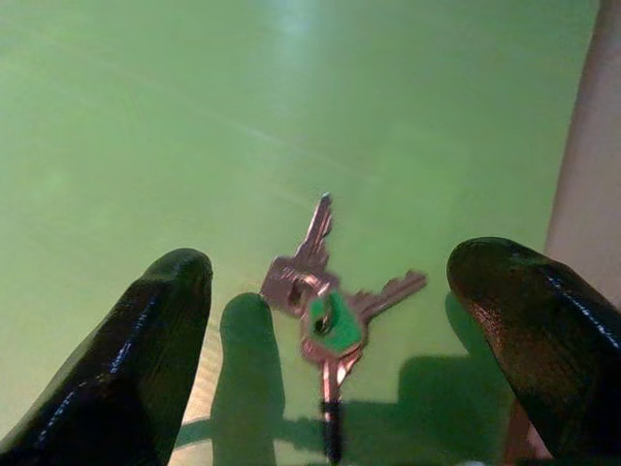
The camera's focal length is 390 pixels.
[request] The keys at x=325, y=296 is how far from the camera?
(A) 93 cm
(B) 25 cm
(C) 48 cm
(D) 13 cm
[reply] D
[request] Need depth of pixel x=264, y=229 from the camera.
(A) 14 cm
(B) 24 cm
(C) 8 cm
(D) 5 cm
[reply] A
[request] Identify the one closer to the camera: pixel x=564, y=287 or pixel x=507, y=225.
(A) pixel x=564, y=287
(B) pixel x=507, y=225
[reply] A
